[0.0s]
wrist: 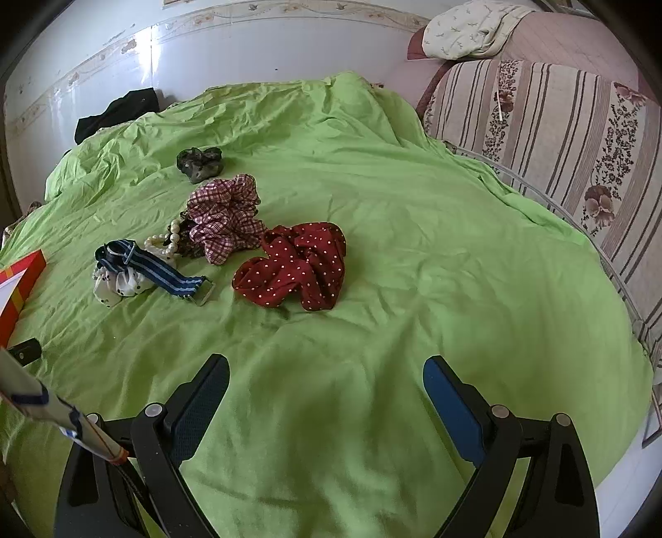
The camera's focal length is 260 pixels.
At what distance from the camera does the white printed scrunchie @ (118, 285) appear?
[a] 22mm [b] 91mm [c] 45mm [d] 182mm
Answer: d
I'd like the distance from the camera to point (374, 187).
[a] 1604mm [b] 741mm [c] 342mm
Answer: c
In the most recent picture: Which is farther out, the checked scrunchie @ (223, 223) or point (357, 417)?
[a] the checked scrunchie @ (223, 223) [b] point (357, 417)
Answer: a
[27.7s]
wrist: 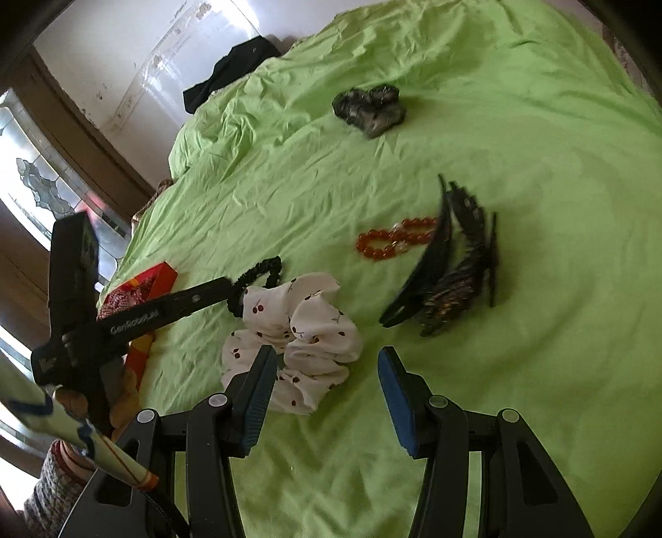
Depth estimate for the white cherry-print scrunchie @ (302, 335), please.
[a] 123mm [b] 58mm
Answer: a
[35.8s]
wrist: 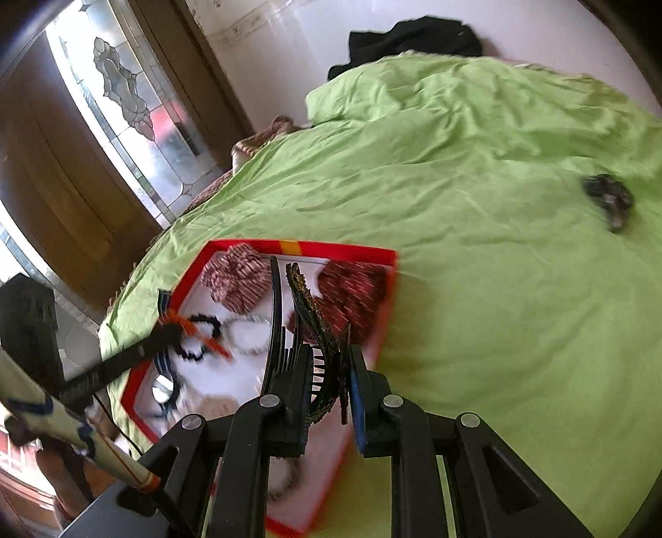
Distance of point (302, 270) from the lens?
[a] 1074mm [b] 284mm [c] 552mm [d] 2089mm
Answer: b
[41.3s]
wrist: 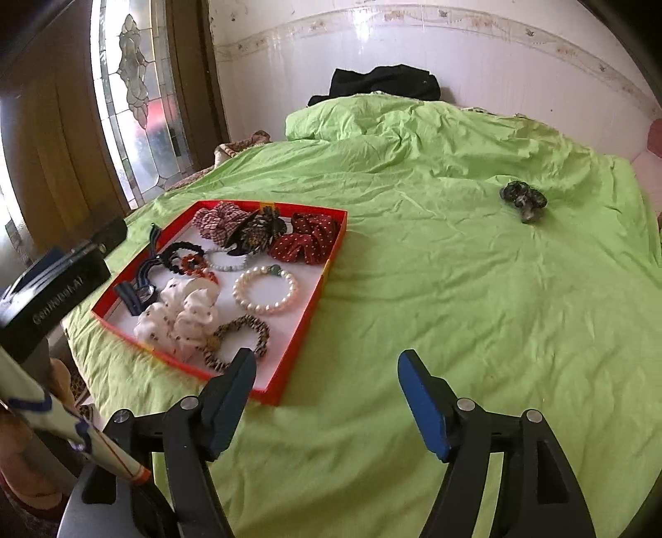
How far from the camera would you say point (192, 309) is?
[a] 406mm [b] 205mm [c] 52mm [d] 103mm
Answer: b
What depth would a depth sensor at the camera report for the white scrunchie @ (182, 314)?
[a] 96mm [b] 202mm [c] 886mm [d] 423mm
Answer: b
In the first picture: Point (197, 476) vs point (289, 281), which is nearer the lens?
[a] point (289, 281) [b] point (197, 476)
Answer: b
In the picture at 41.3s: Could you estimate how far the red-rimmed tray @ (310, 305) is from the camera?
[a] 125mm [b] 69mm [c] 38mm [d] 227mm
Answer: d
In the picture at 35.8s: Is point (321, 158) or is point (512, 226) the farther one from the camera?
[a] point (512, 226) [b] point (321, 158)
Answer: b
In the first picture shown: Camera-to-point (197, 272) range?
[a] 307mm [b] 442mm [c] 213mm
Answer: c
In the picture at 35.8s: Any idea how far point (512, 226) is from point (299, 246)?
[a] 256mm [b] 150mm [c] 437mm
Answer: a
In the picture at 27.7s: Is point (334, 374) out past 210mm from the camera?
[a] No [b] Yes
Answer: a
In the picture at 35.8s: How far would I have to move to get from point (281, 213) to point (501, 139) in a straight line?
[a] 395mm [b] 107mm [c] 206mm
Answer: a
